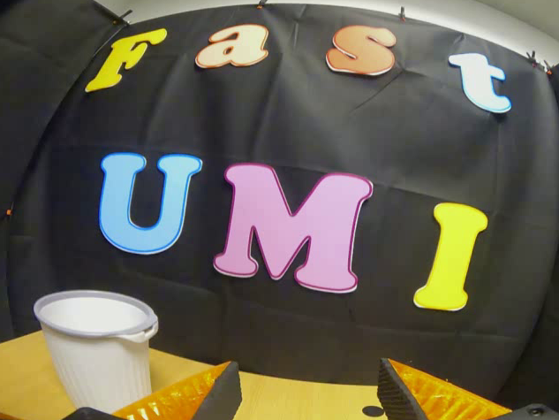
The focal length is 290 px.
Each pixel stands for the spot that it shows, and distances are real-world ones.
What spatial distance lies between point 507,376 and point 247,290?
0.897m

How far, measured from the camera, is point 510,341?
553 mm

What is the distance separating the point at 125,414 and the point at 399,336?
0.706 m

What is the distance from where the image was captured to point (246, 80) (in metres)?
0.778

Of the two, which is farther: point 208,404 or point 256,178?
point 256,178

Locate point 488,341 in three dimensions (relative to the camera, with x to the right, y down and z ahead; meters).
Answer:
(0.605, 0.417, 0.567)

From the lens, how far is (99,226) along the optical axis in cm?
73.7

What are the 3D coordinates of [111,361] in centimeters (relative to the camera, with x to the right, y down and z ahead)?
(-25.6, 23.5, 30.3)

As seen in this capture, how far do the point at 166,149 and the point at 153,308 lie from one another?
0.501 metres

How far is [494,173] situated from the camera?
0.657m

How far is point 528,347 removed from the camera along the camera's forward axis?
1.719 feet

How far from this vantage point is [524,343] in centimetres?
54.0

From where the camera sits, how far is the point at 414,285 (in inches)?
24.69

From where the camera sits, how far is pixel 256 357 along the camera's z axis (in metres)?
0.632

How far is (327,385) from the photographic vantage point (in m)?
0.584

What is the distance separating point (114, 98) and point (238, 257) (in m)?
0.789

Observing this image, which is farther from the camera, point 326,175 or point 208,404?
point 326,175

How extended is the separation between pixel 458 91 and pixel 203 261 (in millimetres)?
974

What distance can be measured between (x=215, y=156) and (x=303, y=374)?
27.27 inches

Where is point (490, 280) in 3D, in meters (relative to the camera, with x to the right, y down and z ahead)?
(0.586, 0.206, 0.603)
